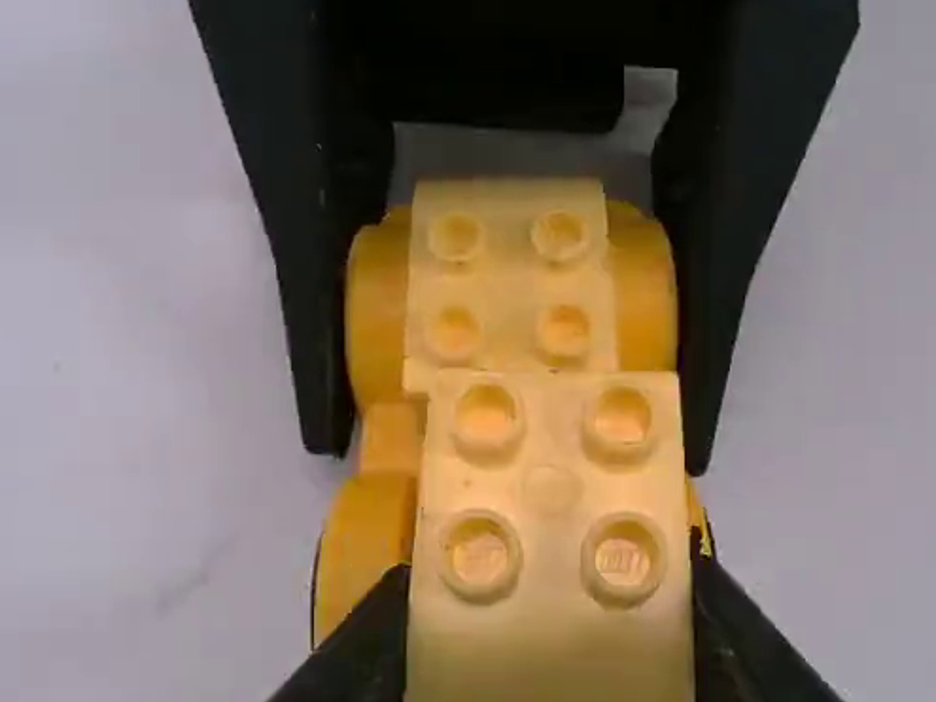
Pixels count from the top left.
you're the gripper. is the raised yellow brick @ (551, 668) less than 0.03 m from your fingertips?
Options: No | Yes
Yes
